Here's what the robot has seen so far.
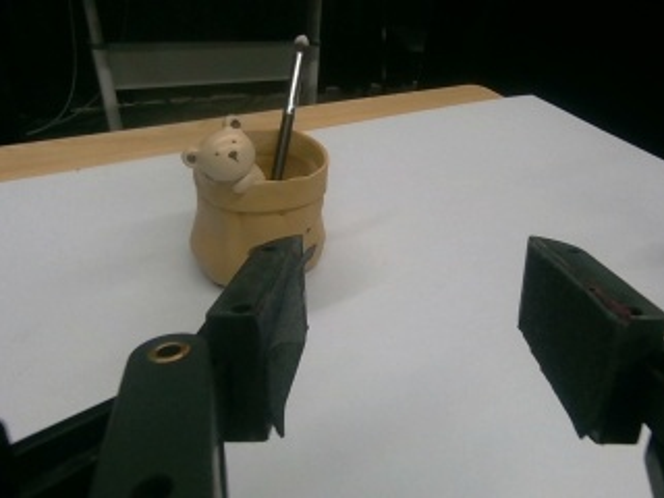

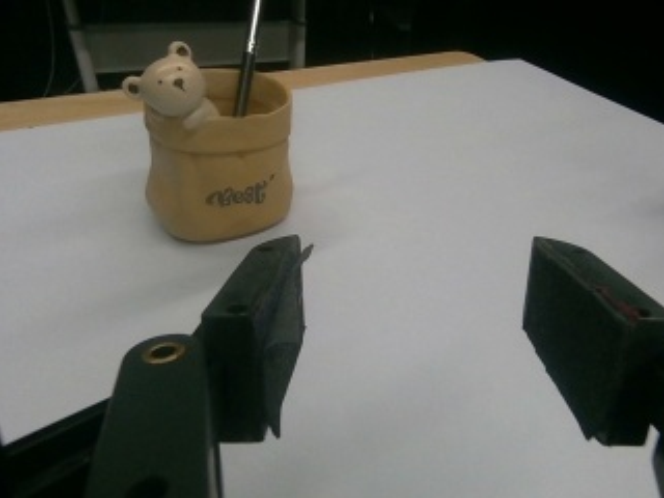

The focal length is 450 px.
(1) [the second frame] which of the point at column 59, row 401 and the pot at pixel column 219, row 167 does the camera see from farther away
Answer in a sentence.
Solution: Comparing the pot at pixel column 219, row 167 and the point at column 59, row 401, the more distant object is the pot at pixel column 219, row 167.
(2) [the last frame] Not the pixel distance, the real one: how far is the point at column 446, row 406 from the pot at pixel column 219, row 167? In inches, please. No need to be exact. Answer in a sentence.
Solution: As the crow flies, the point at column 446, row 406 to the pot at pixel column 219, row 167 is 6in.
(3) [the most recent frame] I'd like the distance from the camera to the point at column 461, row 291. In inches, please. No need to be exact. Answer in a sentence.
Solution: From where the picture was taken, the point at column 461, row 291 is about 10in away.
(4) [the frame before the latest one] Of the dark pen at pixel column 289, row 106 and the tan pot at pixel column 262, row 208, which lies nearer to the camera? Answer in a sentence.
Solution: In the depth comparison of the dark pen at pixel column 289, row 106 and the tan pot at pixel column 262, row 208, the closer one is the tan pot.
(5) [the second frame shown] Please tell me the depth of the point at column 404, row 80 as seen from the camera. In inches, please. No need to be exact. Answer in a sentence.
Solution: Looking through the camera, the point at column 404, row 80 is about 20in away.
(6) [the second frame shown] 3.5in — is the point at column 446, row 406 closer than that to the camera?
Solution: no
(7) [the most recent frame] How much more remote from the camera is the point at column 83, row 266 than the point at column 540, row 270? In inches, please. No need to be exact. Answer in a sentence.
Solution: The range offset of the point at column 83, row 266 beyond the point at column 540, row 270 is 6in.
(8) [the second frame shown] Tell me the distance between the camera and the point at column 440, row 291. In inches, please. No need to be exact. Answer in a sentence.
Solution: The distance from the camera to the point at column 440, row 291 comes out to 10in.
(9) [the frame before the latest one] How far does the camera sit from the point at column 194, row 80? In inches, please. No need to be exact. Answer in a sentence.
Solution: The camera sees the point at column 194, row 80 at a depth of 66in.
